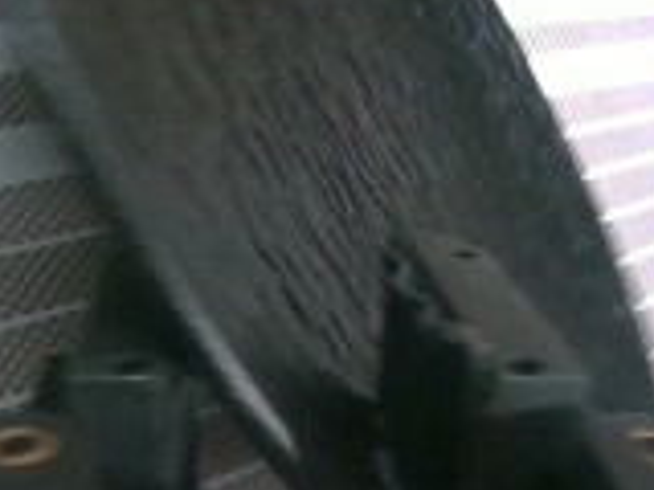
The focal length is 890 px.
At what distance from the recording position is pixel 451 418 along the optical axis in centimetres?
8.4

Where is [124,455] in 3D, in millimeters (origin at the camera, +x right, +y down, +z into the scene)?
(-17, 18, 74)

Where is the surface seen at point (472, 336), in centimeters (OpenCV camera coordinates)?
(1.3, 0.9, 8.6)

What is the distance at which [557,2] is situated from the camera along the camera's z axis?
278mm

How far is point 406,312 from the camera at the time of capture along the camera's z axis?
0.097 m

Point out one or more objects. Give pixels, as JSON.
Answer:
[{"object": "plate", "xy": [300, 95]}]

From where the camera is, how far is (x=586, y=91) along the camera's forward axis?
0.883 ft

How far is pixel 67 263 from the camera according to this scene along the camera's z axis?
6.13 inches

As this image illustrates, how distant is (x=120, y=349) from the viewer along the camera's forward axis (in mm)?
81

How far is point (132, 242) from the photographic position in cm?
8.3

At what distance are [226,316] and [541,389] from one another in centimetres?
3.0

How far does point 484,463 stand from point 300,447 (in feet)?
0.056

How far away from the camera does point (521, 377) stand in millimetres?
79
